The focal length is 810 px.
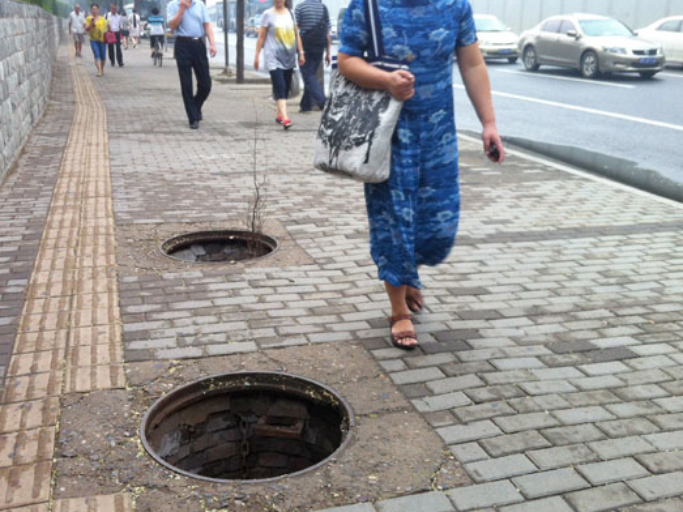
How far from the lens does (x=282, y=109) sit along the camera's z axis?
11446 millimetres

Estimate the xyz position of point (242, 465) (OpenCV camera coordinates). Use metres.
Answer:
(-0.41, 0.86, 3.30)

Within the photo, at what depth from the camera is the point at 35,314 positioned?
4.24 m

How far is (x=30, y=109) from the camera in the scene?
1056cm

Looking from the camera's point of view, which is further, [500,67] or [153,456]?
[500,67]

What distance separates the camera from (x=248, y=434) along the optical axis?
3.40m

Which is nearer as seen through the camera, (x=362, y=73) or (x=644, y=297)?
(x=362, y=73)

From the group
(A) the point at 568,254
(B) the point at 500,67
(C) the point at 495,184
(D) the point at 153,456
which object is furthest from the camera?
(B) the point at 500,67

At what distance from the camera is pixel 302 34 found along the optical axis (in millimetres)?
12408

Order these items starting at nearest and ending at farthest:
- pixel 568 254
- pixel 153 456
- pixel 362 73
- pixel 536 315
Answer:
pixel 153 456 → pixel 362 73 → pixel 536 315 → pixel 568 254

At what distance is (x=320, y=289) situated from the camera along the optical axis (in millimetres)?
4714

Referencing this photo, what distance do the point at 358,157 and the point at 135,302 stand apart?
1.62 m

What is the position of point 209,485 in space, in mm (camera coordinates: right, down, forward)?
(-455, 790, 2776)

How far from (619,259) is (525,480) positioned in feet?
9.87

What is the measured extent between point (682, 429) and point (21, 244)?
4248mm

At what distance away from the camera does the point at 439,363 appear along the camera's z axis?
376 centimetres

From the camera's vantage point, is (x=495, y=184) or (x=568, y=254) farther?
(x=495, y=184)

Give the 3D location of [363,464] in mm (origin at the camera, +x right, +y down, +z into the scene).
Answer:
(80, 749, 2907)

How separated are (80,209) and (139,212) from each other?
1.65 feet

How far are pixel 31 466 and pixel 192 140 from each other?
25.8 ft

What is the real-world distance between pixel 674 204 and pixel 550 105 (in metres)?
8.64

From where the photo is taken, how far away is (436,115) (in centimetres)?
377

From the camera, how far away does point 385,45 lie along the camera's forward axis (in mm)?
3621
